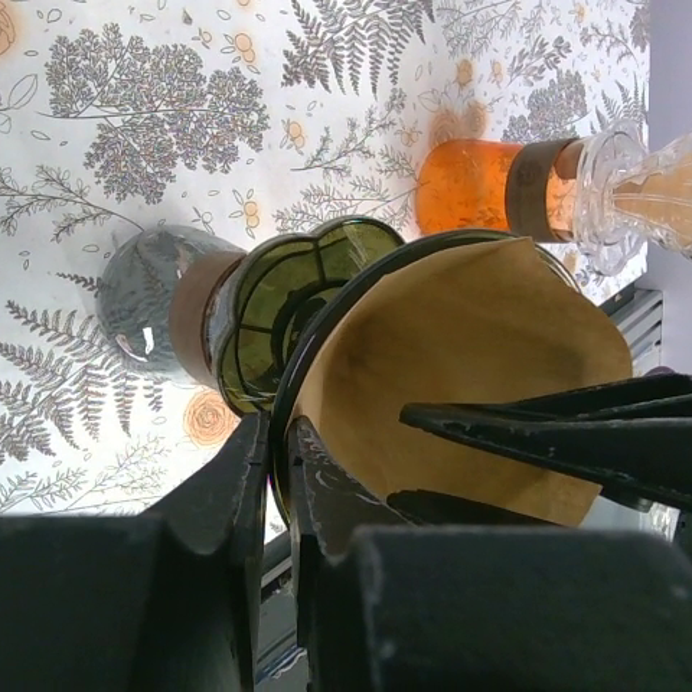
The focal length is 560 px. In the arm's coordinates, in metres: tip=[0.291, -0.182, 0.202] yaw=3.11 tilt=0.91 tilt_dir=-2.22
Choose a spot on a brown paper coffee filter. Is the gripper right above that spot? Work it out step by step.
Brown paper coffee filter: at (475, 325)
Spot straight below the gripper: (65, 337)
Error right in the picture ~ 0.069 m
Error up in the picture ~ 0.023 m
Picture right, in the arm's axes = (cos(yaw), sin(yaw)) = (cos(3.11), sin(3.11)) = (-1.000, 0.032)
Picture up, in the arm's axes = (-sin(yaw), cos(yaw)) = (-0.032, -1.000)
Move = error right * picture right + error up * picture up = 0.069 * (-1.000, 0.032) + 0.023 * (-0.032, -1.000) = (-0.070, -0.021) m
Goal = tip + move = (0.291, -0.182) + (-0.070, -0.021) = (0.221, -0.203) m
Distance to move = sqrt((-0.070)**2 + (-0.021)**2) = 0.073 m
Lined up (within 0.02 m)? 0.073 >= 0.02, so no
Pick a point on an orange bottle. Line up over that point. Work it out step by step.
Orange bottle: at (500, 186)
Spot straight below the gripper: (65, 337)
Error right in the picture ~ 0.276 m
Error up in the picture ~ 0.095 m
Picture right, in the arm's axes = (cos(yaw), sin(yaw)) = (cos(3.11), sin(3.11)) = (-1.000, 0.032)
Picture up, in the arm's axes = (-sin(yaw), cos(yaw)) = (-0.032, -1.000)
Move = error right * picture right + error up * picture up = 0.276 * (-1.000, 0.032) + 0.095 * (-0.032, -1.000) = (-0.279, -0.086) m
Goal = tip + move = (0.291, -0.182) + (-0.279, -0.086) = (0.012, -0.268) m
Distance to move = sqrt((-0.279)**2 + (-0.086)**2) = 0.292 m
Lined up already (within 0.02 m)? 0.292 >= 0.02, so no
